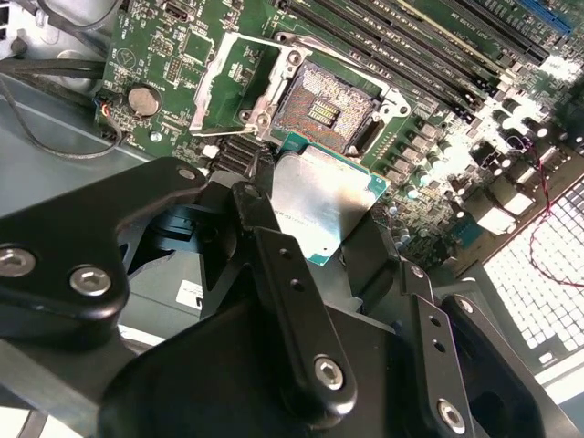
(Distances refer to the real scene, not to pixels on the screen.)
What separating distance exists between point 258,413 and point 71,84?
283mm

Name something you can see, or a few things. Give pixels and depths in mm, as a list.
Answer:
- cpu cover (223, 83): 242 mm

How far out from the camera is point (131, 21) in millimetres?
221

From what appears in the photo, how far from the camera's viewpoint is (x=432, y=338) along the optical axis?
0.09 meters

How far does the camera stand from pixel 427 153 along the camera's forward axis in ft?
0.87

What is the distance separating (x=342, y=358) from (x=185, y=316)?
0.459 feet

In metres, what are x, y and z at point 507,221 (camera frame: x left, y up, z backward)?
(-0.159, -0.003, -0.263)

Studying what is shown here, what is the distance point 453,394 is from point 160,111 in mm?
246

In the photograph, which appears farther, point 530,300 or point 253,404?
point 530,300

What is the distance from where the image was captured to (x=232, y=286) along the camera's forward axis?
3.81 inches

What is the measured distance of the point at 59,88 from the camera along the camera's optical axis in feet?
0.86

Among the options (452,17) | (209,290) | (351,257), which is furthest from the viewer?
(452,17)

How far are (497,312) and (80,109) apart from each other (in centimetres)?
33.7

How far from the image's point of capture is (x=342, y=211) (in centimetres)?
15.3

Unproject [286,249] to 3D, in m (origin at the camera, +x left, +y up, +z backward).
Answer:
(0.001, -0.008, -0.091)

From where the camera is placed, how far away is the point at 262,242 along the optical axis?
0.294 feet

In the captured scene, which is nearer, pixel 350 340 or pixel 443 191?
pixel 350 340

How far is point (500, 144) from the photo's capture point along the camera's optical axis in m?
0.26
